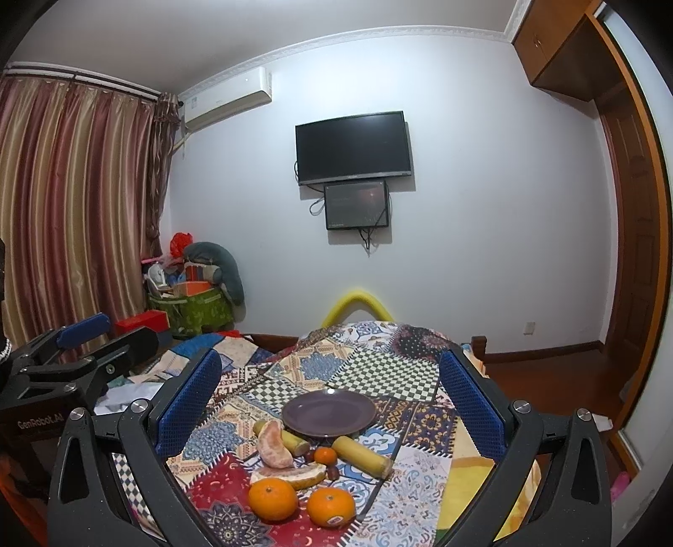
whats closer to the camera pixel x=436, y=102 or the empty dark purple plate at x=329, y=411
Options: pixel x=436, y=102 | the empty dark purple plate at x=329, y=411
Answer: the empty dark purple plate at x=329, y=411
whats closer to the camera pixel x=487, y=134 or the small tangerine at x=325, y=455
Options: the small tangerine at x=325, y=455 | pixel x=487, y=134
Answer: the small tangerine at x=325, y=455
whats closer to the camera pixel x=536, y=284 or pixel x=157, y=286
Options: pixel x=536, y=284 | pixel x=157, y=286
Answer: pixel x=536, y=284
whats closer to the camera pixel x=311, y=163 or pixel x=332, y=430
Options: pixel x=311, y=163 | pixel x=332, y=430
Answer: pixel x=332, y=430
